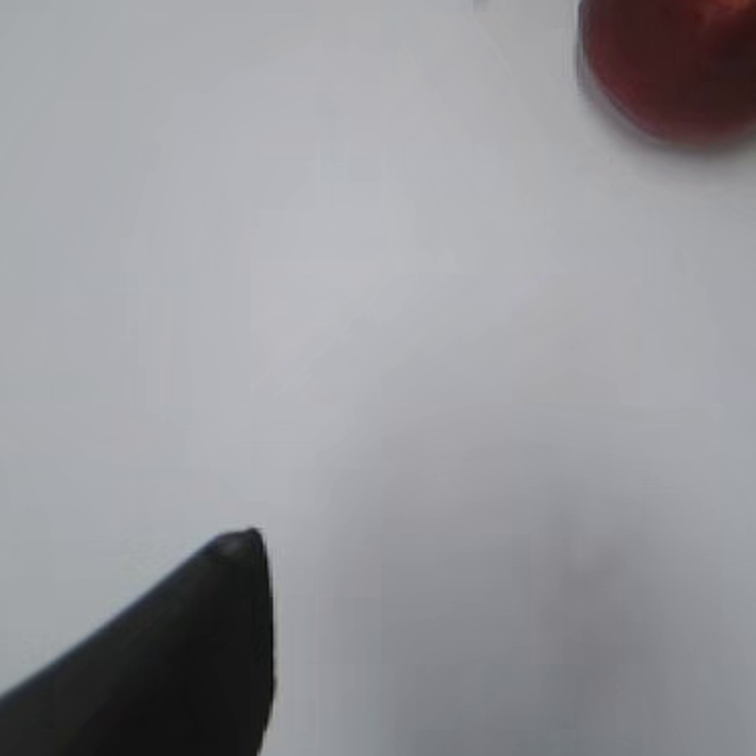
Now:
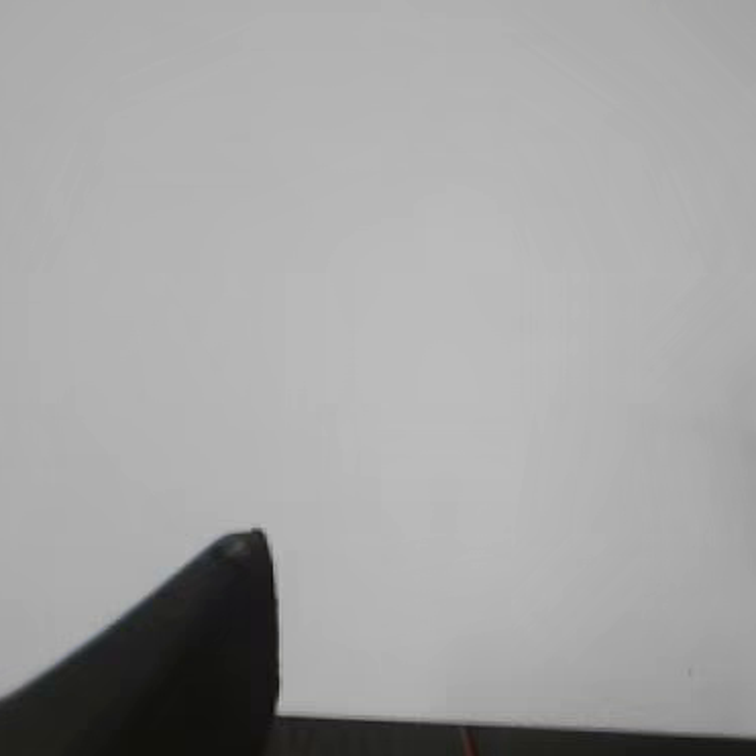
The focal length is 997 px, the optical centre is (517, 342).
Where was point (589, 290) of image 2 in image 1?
[401, 403]
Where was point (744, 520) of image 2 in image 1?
[574, 647]
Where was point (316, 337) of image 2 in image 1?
[93, 495]
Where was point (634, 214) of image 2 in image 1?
[446, 304]
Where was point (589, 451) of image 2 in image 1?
[412, 592]
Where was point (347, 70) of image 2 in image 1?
[79, 135]
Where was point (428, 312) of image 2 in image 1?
[220, 450]
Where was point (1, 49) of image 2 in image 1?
out of view
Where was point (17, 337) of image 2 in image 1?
out of view
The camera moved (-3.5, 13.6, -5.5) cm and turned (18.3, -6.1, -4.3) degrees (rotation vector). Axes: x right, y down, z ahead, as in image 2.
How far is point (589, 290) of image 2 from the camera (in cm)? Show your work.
Same point in image 1: (401, 403)
Lens distortion: small
Without the rotation = (401, 403) rotated by (-18.3, 6.1, 4.3) degrees = (487, 733)
Disparity in y = 733 - 290 = 443 px
Pixels from centre = 733 - 342 = 391 px
Depth = (focal length * move down - pixels from centre * move ahead) / disparity = (997 * 13.6 - 391 * (-5.5)) / 443 = (13559.2 - (-2150.5)) / 443 = 15709.7 / 443 = 35.5 cm
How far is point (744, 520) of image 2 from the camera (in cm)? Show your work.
Same point in image 1: (574, 647)
Lens distortion: small
Without the rotation = (574, 647) rotated by (-18.3, 6.1, 4.3) degrees = (661, 1064)
Disparity in y = 1064 - 520 = 544 px
Pixels from centre = 1064 - 342 = 722 px
Depth = (focal length * move down - pixels from centre * move ahead) / disparity = (997 * 13.6 - 722 * (-5.5)) / 544 = (13559.2 - (-3971)) / 544 = 17530.2 / 544 = 32.2 cm
